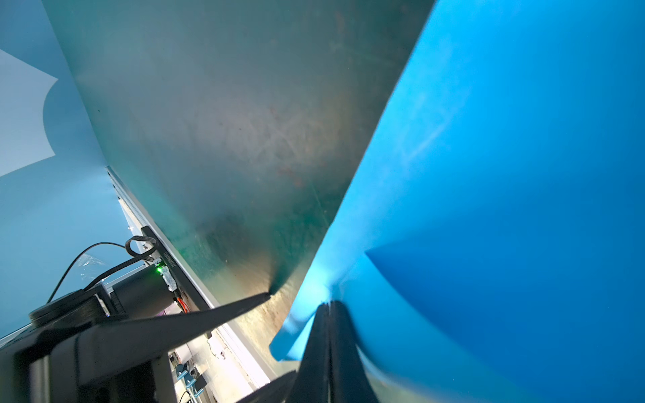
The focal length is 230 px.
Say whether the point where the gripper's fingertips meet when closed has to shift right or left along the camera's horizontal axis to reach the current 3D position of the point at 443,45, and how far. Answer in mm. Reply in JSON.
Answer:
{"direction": "right", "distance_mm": 25}

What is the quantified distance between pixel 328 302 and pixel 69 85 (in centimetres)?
54.8

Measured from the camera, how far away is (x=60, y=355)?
8.7cm

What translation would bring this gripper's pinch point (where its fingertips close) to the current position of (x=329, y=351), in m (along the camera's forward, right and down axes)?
(-0.026, 0.002, -0.004)

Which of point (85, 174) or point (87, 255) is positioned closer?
point (85, 174)

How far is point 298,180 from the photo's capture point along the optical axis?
0.289 ft

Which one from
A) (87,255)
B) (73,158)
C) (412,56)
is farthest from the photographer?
(87,255)

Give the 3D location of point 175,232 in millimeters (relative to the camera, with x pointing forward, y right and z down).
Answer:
(261, -172, 49)

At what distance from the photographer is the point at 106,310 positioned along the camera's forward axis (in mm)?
280

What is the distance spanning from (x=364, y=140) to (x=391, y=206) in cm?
1.9

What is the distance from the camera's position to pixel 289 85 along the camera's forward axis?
0.074m

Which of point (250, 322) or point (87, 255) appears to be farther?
point (87, 255)

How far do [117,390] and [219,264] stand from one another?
0.088 m

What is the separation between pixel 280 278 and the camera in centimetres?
12.8

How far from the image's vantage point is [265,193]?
0.107 metres

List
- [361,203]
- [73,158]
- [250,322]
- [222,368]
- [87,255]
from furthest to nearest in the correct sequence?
[87,255], [73,158], [222,368], [250,322], [361,203]

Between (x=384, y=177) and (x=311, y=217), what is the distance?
0.038 meters

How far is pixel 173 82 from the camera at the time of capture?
0.415 ft

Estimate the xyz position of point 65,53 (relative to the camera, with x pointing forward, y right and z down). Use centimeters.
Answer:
(33.6, -38.7, -18.6)

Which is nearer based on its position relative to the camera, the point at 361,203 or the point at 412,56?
the point at 412,56

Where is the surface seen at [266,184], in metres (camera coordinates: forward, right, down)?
(0.103, -0.026, -0.002)

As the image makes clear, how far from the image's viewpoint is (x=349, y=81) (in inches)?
2.39

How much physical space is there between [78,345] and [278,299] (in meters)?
0.085

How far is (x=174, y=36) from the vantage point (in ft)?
0.356

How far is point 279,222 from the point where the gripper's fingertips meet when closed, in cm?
4.3

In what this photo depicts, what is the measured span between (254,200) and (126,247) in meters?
0.366

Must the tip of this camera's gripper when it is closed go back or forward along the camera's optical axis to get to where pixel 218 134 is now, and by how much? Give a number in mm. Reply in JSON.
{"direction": "forward", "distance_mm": 21}
